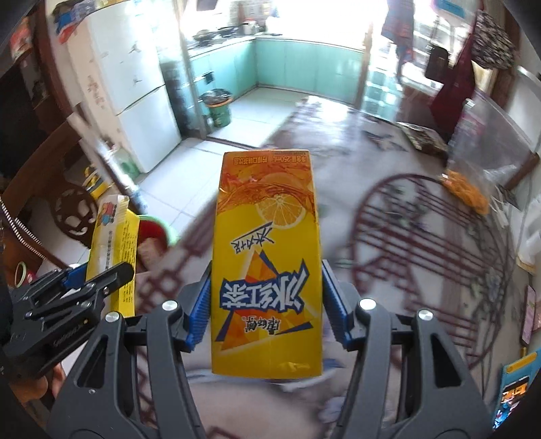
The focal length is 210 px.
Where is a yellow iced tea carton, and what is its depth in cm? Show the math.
Location: (267, 263)
Opposite edges: (211, 265), (321, 264)
Span in pixels = √((321 − 211)² + (265 − 264)²) = 110 px
Real span ≈ 5.6 cm
Distance from the camera = focal length × real span / span in pixels = 210 × 5.6 / 110 = 10.7 cm
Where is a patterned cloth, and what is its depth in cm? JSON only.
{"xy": [423, 236], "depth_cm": 29.6}
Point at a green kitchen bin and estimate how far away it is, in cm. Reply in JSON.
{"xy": [218, 108], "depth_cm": 172.5}
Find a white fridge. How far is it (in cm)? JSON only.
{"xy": [135, 84], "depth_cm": 105.3}
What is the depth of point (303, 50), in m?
1.896
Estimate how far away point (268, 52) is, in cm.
207.1
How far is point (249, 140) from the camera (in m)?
1.721
